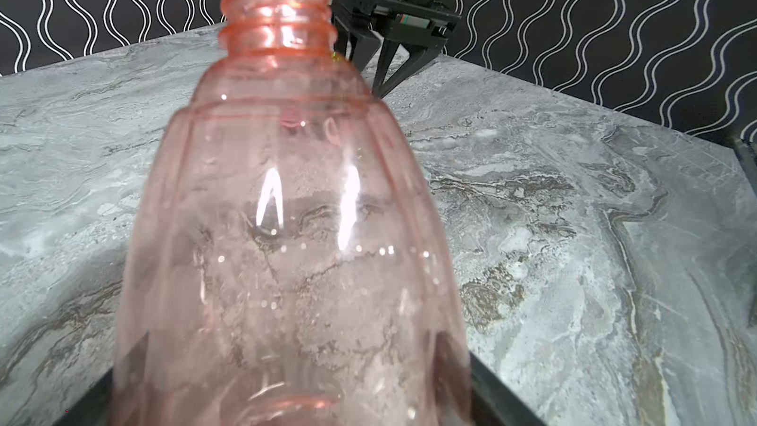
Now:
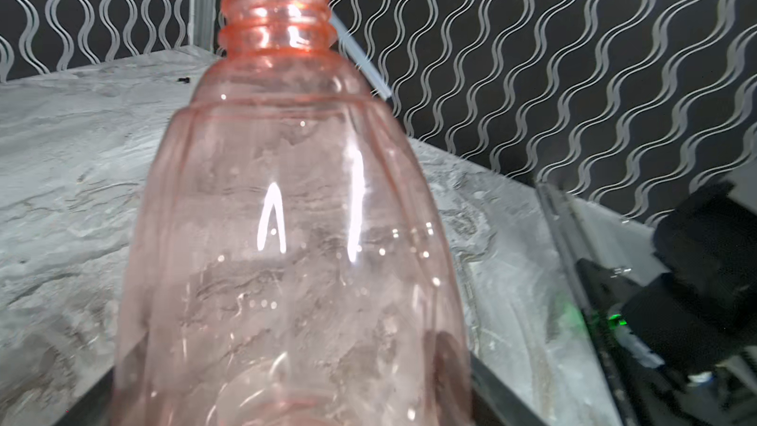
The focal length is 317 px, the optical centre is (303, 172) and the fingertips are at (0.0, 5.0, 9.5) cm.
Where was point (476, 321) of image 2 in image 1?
[633, 285]
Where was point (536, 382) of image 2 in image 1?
[729, 366]
